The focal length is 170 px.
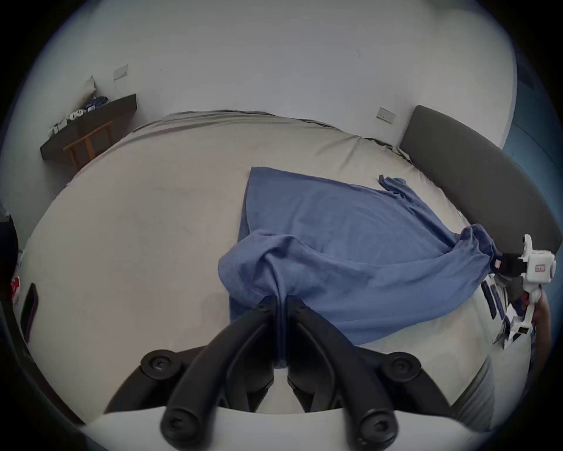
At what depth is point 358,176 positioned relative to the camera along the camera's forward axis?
509mm

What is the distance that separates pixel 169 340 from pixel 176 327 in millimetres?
19

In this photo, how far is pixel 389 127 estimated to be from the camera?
106.5 cm

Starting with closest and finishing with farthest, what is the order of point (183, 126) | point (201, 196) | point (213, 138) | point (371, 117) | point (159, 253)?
point (159, 253)
point (201, 196)
point (213, 138)
point (183, 126)
point (371, 117)

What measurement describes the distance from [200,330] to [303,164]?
48.1 cm

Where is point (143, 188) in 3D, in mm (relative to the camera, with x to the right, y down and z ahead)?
(-323, -87, 297)

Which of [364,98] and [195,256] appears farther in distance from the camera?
[364,98]

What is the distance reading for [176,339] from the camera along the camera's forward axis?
138 mm

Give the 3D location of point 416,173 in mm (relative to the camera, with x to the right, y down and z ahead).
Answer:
(863, -337, 804)

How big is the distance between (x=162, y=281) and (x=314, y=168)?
0.47 meters

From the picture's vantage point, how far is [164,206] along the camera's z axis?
10.82 inches

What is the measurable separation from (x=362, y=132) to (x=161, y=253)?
1481 millimetres

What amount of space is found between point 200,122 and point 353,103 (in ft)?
3.47

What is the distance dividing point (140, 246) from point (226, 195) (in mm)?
191

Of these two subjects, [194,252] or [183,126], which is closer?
[194,252]

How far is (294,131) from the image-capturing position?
750 mm

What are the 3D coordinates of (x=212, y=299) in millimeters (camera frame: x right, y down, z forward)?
(-86, 92, 184)

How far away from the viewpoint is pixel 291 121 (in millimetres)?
948

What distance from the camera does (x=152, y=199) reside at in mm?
281

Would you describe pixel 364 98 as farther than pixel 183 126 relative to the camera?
Yes

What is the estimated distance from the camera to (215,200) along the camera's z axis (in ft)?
1.01

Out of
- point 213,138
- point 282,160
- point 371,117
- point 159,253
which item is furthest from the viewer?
point 371,117

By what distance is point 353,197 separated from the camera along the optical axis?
366 millimetres
